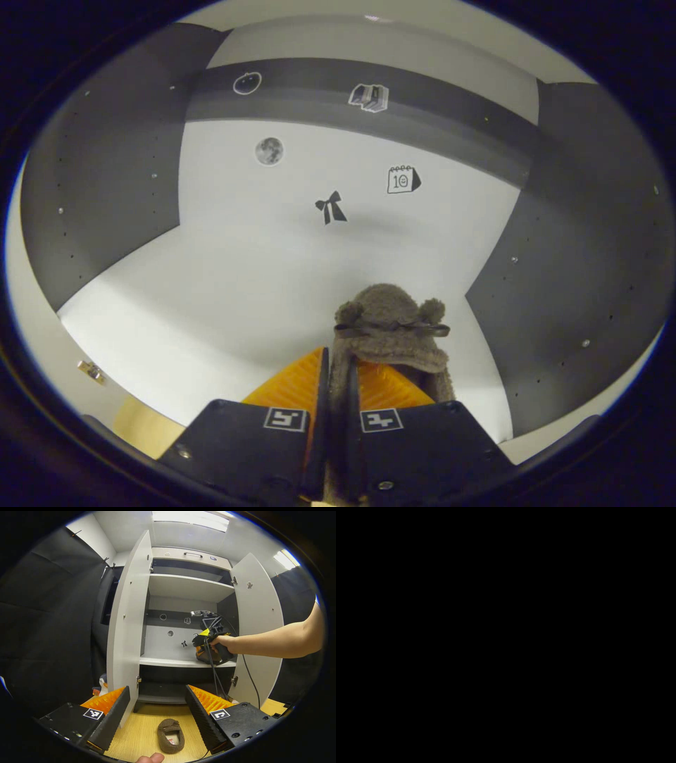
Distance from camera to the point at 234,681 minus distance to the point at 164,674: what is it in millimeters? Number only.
-247
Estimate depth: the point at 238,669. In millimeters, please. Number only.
431
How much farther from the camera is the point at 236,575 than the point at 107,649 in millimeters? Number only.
245
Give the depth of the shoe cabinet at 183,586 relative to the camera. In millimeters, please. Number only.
574
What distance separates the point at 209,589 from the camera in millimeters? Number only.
566
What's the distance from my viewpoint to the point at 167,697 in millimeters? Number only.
463
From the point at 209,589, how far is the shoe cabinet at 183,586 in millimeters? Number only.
157
